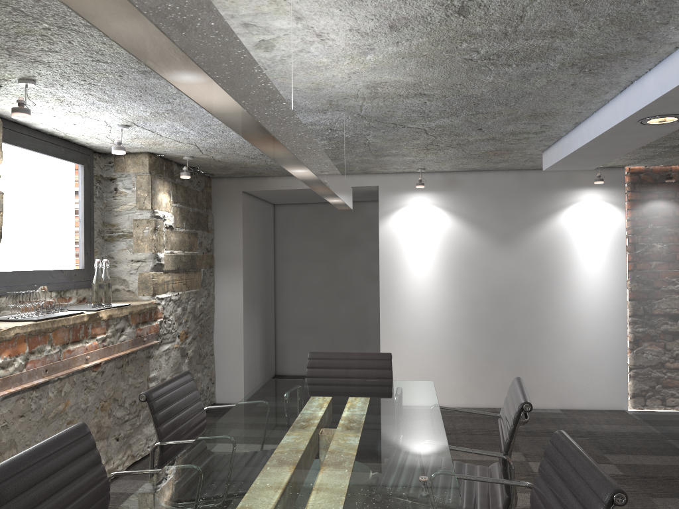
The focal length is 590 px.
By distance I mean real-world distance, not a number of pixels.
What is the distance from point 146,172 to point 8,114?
1187 mm

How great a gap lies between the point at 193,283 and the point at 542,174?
3227 millimetres

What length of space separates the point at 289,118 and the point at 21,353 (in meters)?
2.05

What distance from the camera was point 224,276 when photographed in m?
5.59

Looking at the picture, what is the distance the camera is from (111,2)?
607mm

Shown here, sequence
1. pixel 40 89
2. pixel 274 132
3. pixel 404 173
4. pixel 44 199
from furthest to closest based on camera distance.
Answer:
pixel 404 173
pixel 44 199
pixel 40 89
pixel 274 132

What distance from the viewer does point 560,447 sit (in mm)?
1685

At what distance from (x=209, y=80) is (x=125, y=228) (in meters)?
3.67

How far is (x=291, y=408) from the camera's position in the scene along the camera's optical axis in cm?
257

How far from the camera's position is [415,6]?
1.84 meters

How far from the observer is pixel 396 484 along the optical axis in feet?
5.55

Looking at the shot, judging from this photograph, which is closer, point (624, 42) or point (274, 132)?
point (274, 132)

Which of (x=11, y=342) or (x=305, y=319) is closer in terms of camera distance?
(x=11, y=342)

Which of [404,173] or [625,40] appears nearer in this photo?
[625,40]

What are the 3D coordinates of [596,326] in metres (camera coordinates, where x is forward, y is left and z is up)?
(5.22, -2.28, -0.64)

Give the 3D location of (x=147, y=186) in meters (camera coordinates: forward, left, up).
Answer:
(4.24, 1.38, 0.49)

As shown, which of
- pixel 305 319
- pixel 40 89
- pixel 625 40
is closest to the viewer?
pixel 625 40

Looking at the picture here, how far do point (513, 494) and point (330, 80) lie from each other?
1.82 m

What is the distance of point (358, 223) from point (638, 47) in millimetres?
4709

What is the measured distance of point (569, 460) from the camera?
1.59 metres

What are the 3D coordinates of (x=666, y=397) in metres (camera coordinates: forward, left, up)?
(4.41, -2.46, -1.07)

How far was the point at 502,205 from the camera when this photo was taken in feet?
17.4

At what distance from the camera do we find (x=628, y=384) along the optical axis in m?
5.16
